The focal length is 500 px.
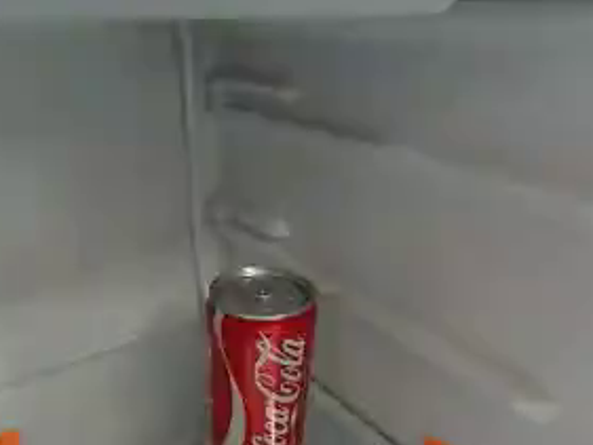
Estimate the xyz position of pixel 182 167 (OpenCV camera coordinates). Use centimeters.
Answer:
(-8.7, -4.0, 39.5)

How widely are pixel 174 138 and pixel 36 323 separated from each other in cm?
17.0

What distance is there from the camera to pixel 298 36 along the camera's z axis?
1.015 feet

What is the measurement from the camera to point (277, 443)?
0.259 meters

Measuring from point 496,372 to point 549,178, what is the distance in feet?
0.292

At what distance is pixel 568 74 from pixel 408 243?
3.77 inches

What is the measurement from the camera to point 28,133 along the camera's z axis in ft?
1.053

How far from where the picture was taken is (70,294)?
348 millimetres

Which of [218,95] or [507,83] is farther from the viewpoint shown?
[218,95]

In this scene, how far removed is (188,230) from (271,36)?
0.154 m

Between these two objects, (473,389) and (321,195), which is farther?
(321,195)

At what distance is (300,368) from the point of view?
25.0 centimetres

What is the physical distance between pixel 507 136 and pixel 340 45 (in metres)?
0.103

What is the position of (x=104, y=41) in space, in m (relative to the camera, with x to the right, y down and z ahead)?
(-0.126, -0.117, 0.347)

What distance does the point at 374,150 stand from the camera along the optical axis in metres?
0.277

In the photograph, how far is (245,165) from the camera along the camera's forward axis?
36.4 centimetres

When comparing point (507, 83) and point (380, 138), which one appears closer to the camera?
point (507, 83)

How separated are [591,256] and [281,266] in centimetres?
19.1

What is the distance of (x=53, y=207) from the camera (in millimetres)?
335

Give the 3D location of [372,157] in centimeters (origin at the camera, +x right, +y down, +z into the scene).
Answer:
(3.8, -3.1, 27.8)

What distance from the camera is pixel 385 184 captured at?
0.900ft

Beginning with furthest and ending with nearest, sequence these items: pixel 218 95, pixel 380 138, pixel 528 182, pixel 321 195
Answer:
1. pixel 218 95
2. pixel 321 195
3. pixel 380 138
4. pixel 528 182

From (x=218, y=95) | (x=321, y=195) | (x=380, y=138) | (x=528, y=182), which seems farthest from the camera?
(x=218, y=95)
